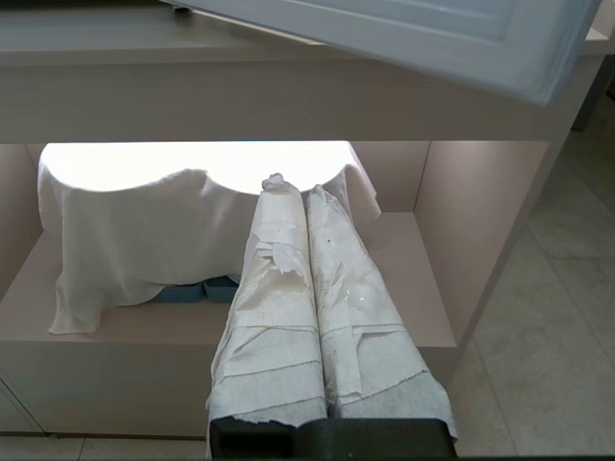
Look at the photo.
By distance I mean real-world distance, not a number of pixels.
### Distance of the point at (116, 422) relative to the point at (391, 102)?
88.8 cm

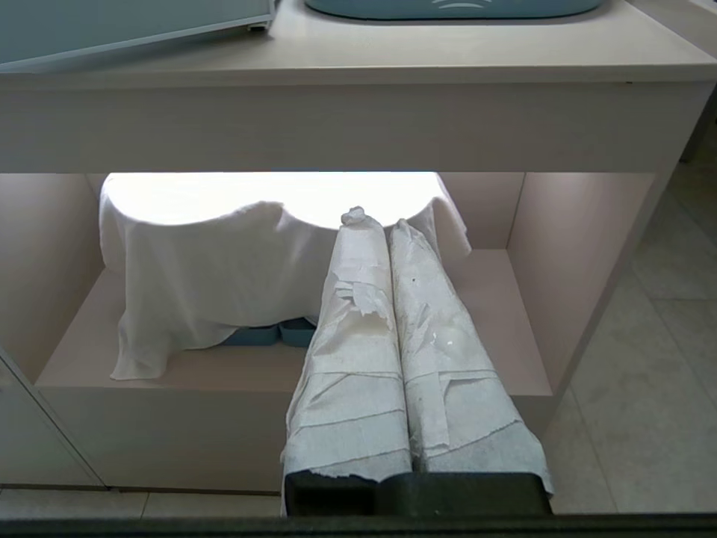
### Distance of the point at (437, 220) relative to the point at (700, 243)?
132.0 cm

